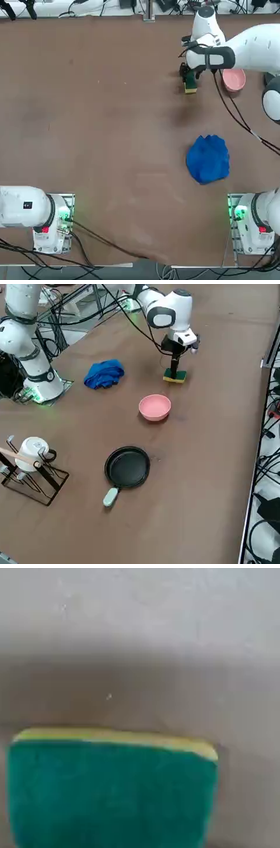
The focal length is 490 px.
Can you measure pixel (x=135, y=600) to pixel (x=33, y=623) in centimeters? Best guess: 3.7 centimeters.
For this image, determine the depth of pixel (x=55, y=691). Answer in centimeters. The camera is 17.9 centimeters from pixel (x=55, y=691).
Work out how far pixel (x=221, y=657) is from pixel (x=55, y=691). Answer in centimeters. Looks like 6.1 centimeters.
camera to pixel (x=29, y=606) distance pls
Answer in centimeters. 17.4 centimeters from the camera.
